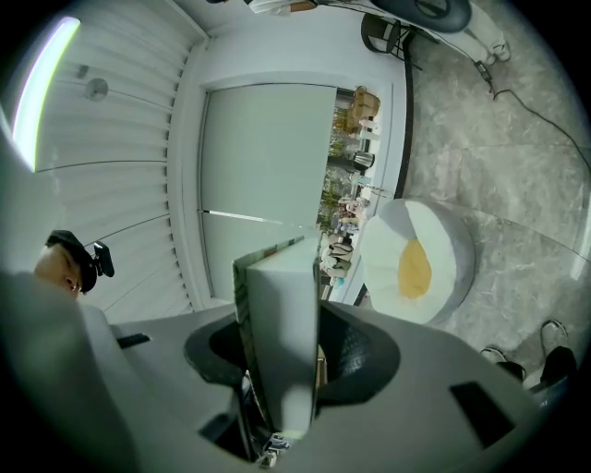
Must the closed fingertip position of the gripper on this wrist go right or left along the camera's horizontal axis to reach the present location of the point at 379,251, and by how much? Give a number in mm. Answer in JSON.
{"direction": "right", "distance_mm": 639}

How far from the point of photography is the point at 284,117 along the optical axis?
4.060 ft

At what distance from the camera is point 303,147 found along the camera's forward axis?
4.290ft

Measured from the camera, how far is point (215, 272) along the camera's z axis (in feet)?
5.496

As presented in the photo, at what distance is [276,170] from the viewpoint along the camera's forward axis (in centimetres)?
137.6

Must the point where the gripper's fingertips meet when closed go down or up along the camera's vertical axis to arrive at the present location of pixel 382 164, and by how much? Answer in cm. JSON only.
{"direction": "up", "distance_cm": 73.2}

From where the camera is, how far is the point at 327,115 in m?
1.207

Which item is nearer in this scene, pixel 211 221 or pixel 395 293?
pixel 395 293

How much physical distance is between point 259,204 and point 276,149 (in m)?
0.624

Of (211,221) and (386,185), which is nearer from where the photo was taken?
(386,185)

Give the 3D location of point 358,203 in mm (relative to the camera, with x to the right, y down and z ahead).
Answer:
(616, -298, 1254)

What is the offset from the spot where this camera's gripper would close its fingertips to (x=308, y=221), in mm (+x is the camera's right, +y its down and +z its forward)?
(157, -196, 1373)

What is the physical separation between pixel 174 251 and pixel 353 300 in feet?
7.820

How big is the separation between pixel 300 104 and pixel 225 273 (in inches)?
87.13

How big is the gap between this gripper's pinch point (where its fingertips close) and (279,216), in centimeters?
140.8

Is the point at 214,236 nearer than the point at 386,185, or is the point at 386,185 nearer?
the point at 386,185

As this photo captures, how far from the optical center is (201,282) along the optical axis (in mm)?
1686

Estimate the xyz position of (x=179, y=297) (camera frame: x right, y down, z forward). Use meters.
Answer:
(-1.766, 0.972, 1.658)

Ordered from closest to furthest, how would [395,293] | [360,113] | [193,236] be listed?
[395,293], [360,113], [193,236]

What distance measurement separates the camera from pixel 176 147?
1.191 metres

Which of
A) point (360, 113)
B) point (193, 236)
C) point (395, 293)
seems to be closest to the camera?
point (395, 293)

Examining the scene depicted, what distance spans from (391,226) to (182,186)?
2.213m

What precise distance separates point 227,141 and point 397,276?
206.5 cm

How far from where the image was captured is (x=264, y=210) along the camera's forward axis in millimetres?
1475

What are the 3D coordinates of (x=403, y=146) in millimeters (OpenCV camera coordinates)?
(1119, -913, 1077)

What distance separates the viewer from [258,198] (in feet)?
4.760

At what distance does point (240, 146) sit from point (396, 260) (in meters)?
1.823
